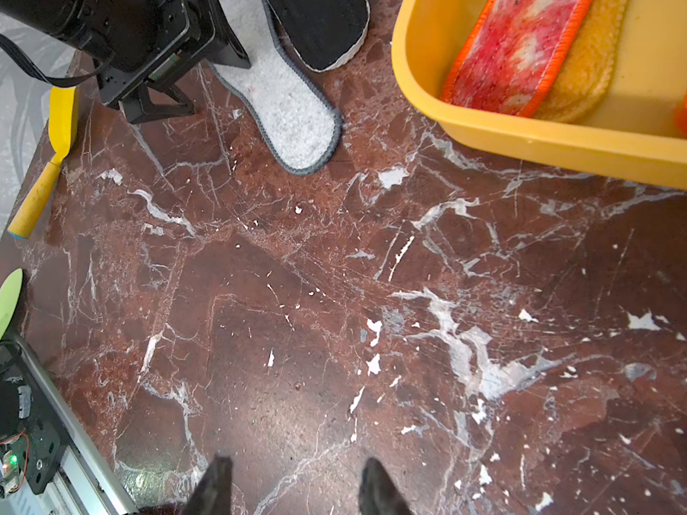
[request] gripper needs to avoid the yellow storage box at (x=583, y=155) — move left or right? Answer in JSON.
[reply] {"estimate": "left"}
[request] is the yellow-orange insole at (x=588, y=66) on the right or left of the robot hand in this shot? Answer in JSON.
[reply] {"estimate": "right"}
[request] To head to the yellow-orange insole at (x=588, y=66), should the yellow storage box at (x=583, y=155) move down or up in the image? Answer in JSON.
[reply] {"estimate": "up"}
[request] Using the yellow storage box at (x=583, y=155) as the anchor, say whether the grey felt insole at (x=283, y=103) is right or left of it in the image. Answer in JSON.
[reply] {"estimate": "left"}
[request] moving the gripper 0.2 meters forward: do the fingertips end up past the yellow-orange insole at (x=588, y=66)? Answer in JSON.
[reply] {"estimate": true}
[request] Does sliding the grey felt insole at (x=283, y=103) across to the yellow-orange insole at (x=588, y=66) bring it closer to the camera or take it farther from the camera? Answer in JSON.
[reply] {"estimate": "closer"}
